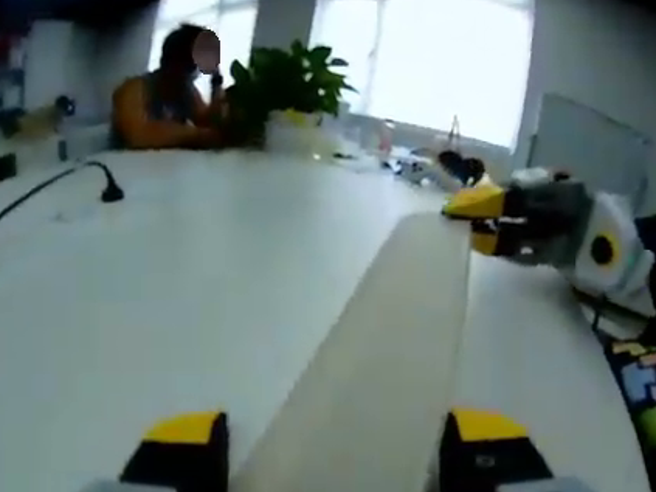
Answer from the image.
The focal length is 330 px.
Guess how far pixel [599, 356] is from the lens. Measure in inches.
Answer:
The camera is 7 inches from pixel [599, 356].
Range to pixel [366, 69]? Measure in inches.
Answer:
91 inches from the camera.
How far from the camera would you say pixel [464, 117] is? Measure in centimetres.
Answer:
214 centimetres from the camera.
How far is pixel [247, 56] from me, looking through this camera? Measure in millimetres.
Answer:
Roughly 2717 millimetres.
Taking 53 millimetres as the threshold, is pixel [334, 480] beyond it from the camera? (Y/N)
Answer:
Y
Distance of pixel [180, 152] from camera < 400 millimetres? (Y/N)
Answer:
N
